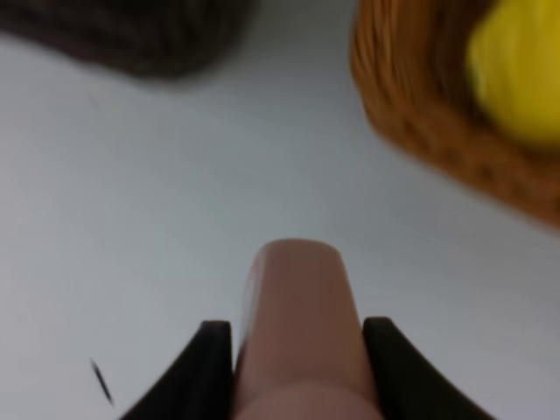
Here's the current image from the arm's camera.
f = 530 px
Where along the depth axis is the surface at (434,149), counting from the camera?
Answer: I'd say 24.4 cm.
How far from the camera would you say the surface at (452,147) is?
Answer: Roughly 24.2 cm from the viewpoint.
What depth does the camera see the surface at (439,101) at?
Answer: 24.9 cm, roughly.
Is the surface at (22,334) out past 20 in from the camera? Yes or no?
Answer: no
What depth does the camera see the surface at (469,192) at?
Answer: 29.2 cm or so.
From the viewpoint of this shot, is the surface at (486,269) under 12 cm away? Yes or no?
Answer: no
